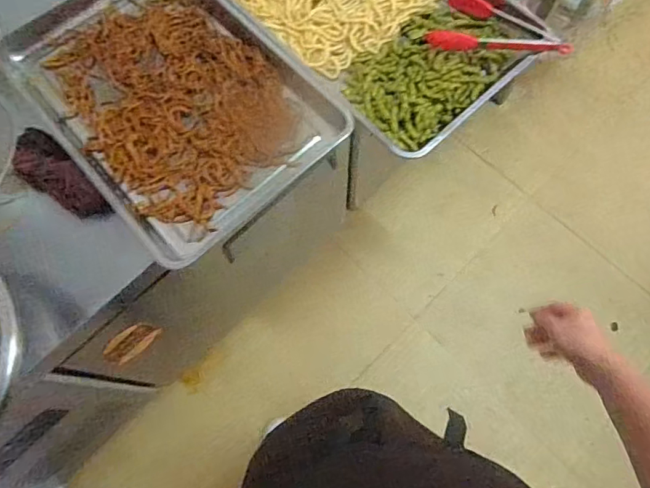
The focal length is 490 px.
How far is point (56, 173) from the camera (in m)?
0.720
